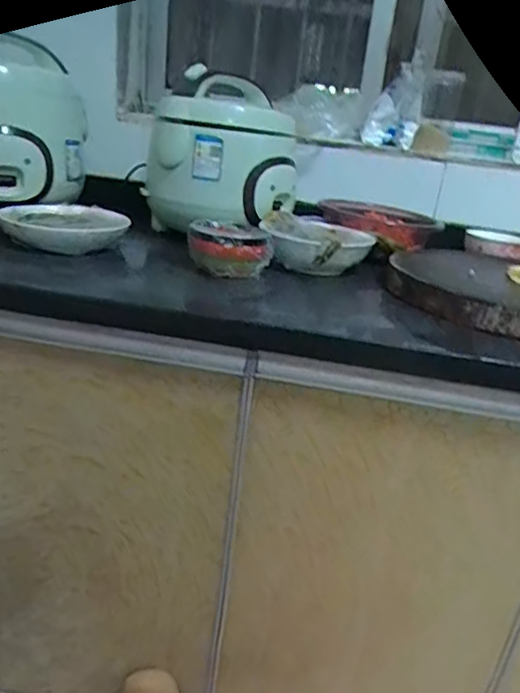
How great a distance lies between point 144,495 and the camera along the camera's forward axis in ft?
2.585

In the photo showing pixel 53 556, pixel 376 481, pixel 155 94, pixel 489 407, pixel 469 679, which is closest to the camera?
pixel 489 407

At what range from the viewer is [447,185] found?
1061mm

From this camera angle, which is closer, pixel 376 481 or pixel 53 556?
pixel 376 481

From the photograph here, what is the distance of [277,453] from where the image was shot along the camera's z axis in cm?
71.2

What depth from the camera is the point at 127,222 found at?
33.25 inches

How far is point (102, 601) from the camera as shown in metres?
0.876

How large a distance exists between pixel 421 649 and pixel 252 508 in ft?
1.054

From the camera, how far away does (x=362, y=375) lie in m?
0.632

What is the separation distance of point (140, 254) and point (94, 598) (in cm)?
55.9

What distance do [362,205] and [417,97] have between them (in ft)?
0.709

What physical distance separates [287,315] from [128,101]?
27.18 inches

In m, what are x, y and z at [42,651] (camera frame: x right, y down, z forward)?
(-0.398, 0.557, 1.007)

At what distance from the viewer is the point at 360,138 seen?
3.511 feet

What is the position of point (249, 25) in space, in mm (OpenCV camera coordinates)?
(-27, -790, 1356)

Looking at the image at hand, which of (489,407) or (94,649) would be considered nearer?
(489,407)

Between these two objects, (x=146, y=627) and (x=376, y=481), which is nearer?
(x=376, y=481)

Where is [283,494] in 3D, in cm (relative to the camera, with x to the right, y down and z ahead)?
(3.0, 19.6, 72.7)

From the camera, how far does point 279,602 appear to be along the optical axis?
0.789 m

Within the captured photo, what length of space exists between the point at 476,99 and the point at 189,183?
2.547 ft

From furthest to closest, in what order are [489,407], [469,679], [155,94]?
[155,94] > [469,679] > [489,407]

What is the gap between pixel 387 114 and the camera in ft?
3.357

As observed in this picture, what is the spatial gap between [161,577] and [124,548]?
7.1cm
